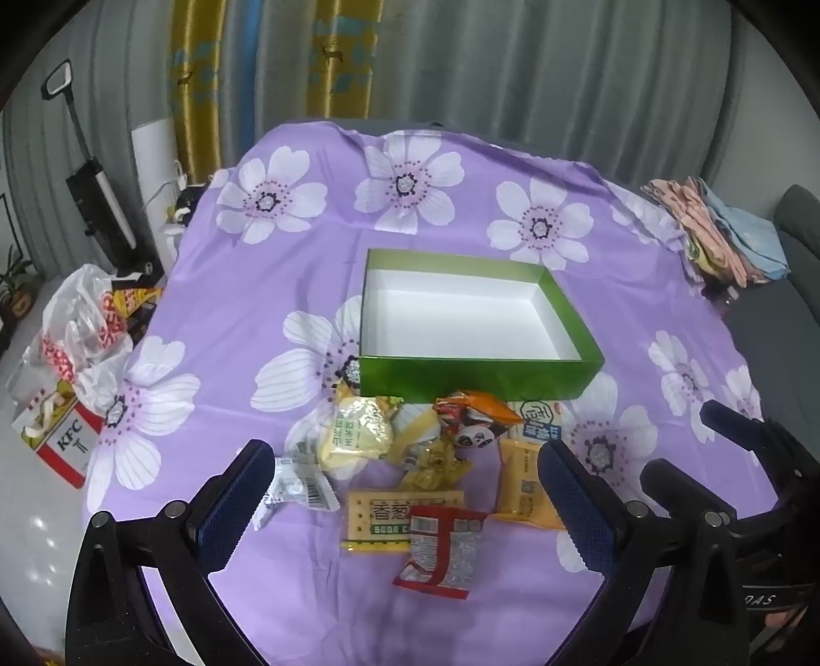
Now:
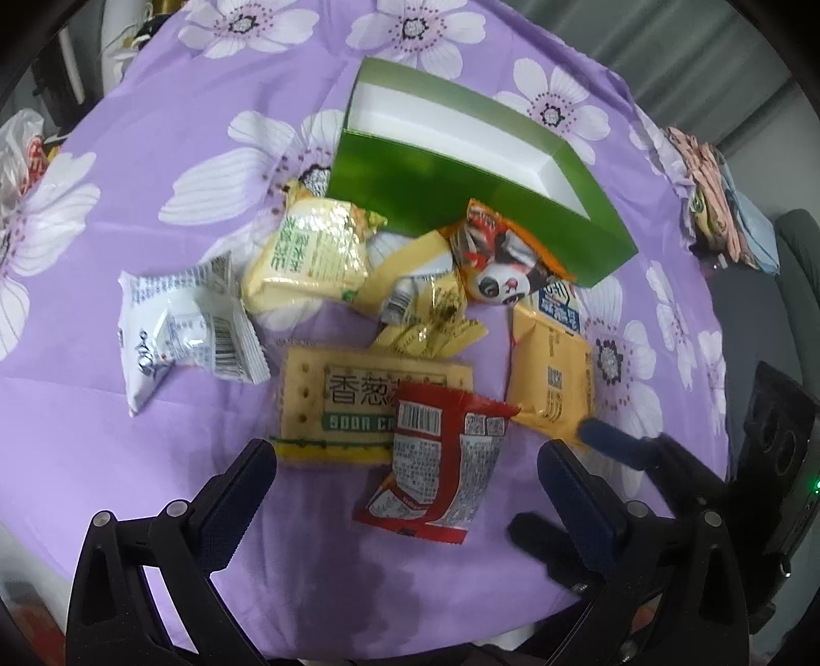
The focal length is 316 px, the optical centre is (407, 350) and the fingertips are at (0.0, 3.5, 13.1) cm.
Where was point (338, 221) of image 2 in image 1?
[369, 412]
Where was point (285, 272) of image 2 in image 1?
[342, 446]
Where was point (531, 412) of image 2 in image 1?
[508, 512]
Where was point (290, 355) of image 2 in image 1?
[350, 496]
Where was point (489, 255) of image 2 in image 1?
[458, 424]
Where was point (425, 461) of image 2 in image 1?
[427, 547]
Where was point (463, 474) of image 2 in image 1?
[452, 554]
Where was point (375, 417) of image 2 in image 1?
[401, 525]
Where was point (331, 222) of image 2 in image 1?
[365, 413]
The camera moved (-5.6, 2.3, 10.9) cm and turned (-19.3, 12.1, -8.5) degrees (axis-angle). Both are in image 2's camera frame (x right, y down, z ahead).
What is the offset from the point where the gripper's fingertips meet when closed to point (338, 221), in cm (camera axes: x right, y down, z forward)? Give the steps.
In image 1: (369, 412)
Lens distortion: too large to triangulate
Estimated depth ≈ 16.4 cm
Right of the camera ≈ -3.8 cm
Down from the camera ≈ -7.2 cm
From the fingertips = (right, down, depth) - fingertips = (-3.8, -7.2, 16.4) - (0.0, 3.5, 13.1) = (-3.8, -10.7, 3.3) cm
Would the fingertips close on that exact spot? no
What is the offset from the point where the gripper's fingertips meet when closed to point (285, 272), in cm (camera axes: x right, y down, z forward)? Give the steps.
In image 1: (342, 446)
Lens distortion: too large to triangulate
Estimated depth ≈ 15.6 cm
Right of the camera ≈ -6.5 cm
Down from the camera ≈ -4.1 cm
From the fingertips = (right, down, depth) - fingertips = (-6.5, -4.1, 15.6) - (0.0, 3.5, 13.1) = (-6.5, -7.6, 2.5) cm
Would the fingertips close on that exact spot? no
